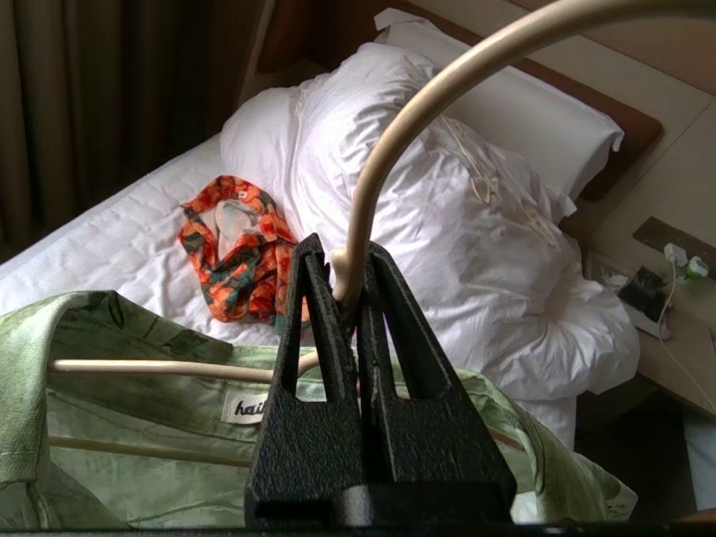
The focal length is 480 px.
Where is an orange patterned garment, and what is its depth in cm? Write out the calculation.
Location: (237, 254)
Edge pixels: (195, 271), (291, 230)
Size in the image = √((291 − 195)² + (271 − 230)²) = 104 px
True size ≈ 22.5 cm
Distance from the camera = focal length × true size ÷ size in the image = 480 × 22.5 ÷ 104 = 103.8 cm
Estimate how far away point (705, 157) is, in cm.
136.3
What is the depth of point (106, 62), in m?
1.685
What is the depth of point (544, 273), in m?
1.025
